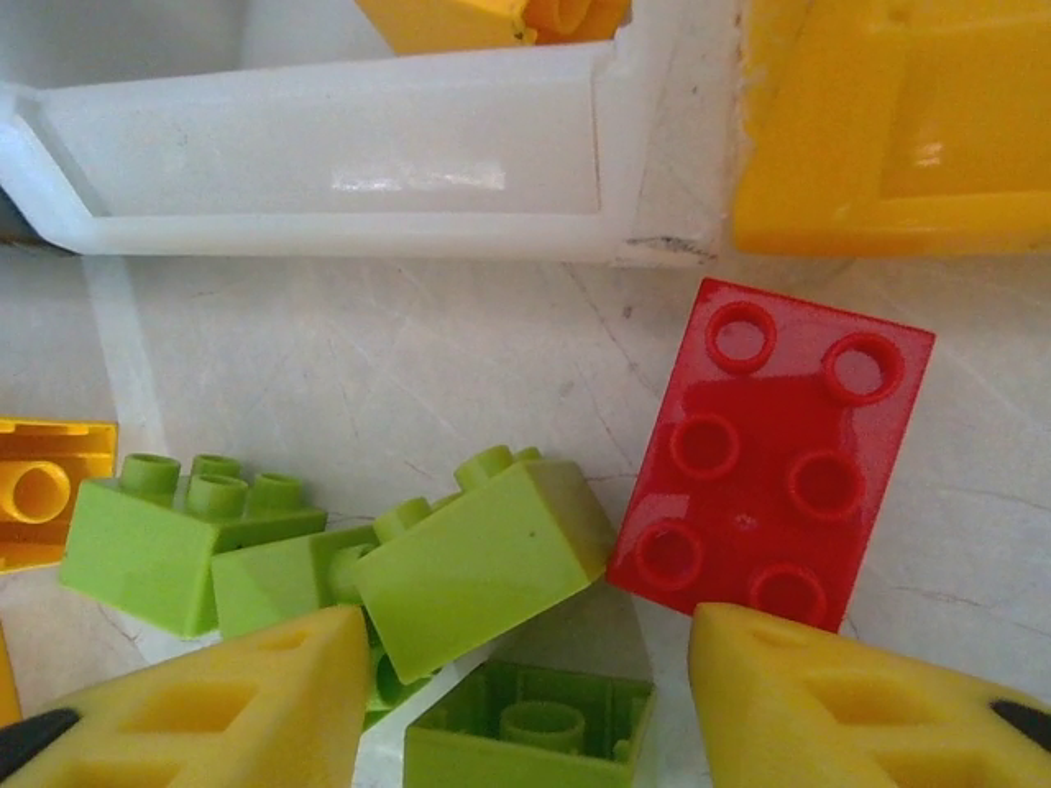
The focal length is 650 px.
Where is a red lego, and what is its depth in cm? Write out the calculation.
Location: (790, 398)
Endpoints: (657, 423), (882, 497)
Size in the image = sqrt((882 - 657)^2 + (497 - 423)^2) = 237 px
Physical size: about 3.1 cm
Depth = focal length * physical size / size in the image = 650 * 3.1 / 237 = 8.5 cm
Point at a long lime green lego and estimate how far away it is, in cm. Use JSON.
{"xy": [148, 532], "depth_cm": 10.7}
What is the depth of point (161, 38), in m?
0.13
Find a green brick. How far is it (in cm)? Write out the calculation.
Location: (465, 567)
Endpoints: (448, 498), (518, 624)
Size in the image = sqrt((518 - 448)^2 + (624 - 498)^2) = 144 px
Physical size: about 2.0 cm
Depth = focal length * physical size / size in the image = 650 * 2.0 / 144 = 9.0 cm
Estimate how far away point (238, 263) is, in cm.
14.6
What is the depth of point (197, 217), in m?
0.10
